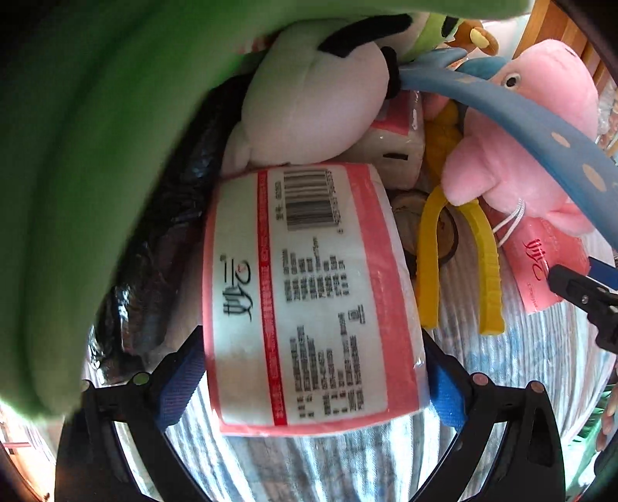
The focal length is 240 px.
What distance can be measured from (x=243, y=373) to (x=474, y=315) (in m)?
0.16

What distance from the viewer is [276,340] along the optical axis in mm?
82

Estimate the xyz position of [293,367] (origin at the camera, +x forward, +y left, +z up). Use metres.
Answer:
(0.078, 0.005, -0.038)

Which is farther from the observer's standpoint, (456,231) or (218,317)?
(456,231)

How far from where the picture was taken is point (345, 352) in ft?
0.25

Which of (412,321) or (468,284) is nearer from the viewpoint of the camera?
(412,321)

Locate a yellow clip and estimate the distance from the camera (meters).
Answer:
[428, 270], 0.106 meters

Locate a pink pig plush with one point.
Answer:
[513, 154]

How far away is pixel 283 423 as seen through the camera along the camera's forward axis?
6.9 centimetres

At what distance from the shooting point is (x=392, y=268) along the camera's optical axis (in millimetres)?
91

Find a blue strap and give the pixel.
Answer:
(521, 128)

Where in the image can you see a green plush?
(96,154)

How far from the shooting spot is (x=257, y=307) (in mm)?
86

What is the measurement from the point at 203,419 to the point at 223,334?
0.264 feet

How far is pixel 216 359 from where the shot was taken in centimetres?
7.9

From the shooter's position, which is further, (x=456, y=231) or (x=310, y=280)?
(x=456, y=231)

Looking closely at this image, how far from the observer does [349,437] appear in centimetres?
11.0

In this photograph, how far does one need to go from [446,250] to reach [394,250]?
0.271 ft

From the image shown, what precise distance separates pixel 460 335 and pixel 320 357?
116mm

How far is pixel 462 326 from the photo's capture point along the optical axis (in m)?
0.13

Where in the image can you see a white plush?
(309, 104)

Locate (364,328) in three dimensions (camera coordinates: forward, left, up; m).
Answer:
(0.079, -0.020, -0.024)
